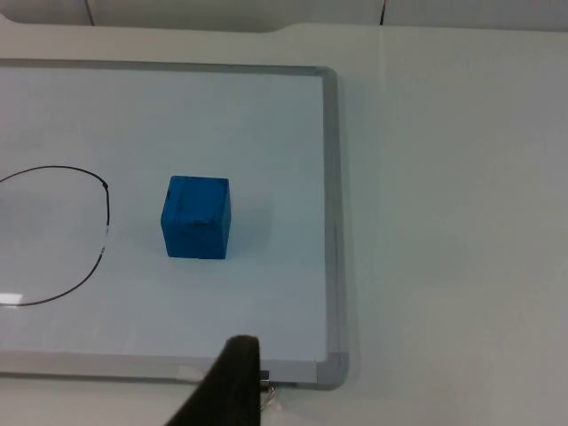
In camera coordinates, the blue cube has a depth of 426 millimeters.
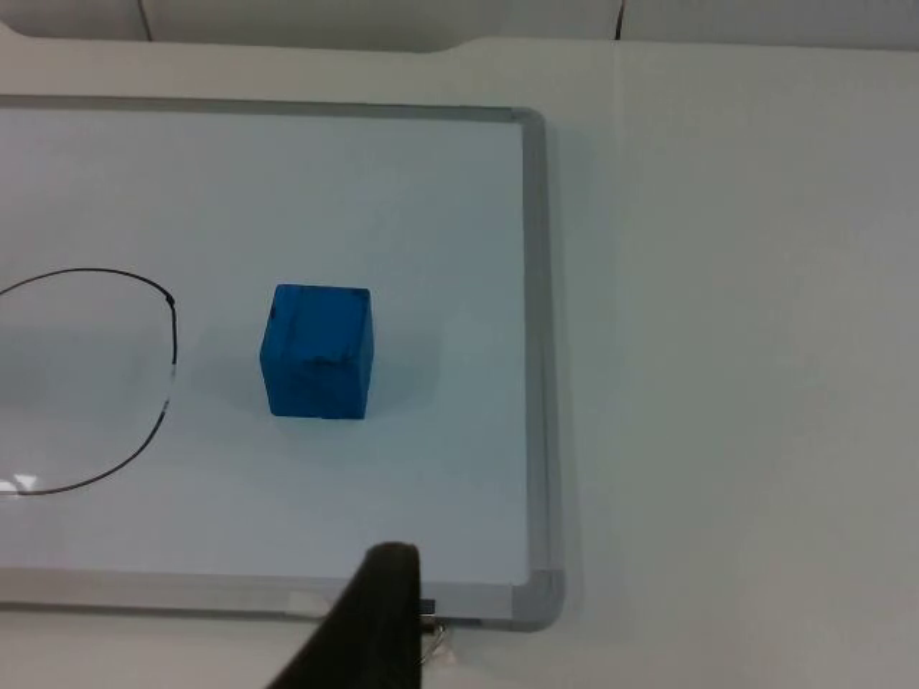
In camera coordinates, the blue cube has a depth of 425 millimeters.
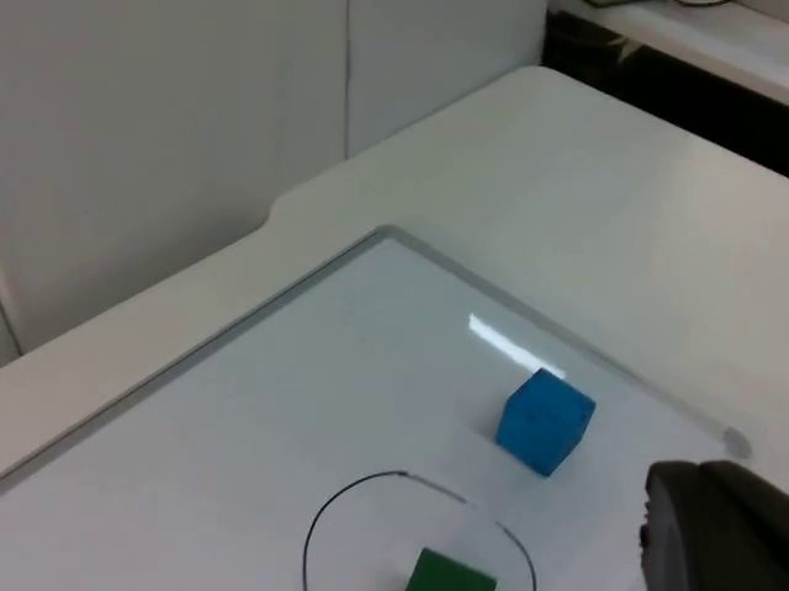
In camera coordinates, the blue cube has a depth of 547 millimeters.
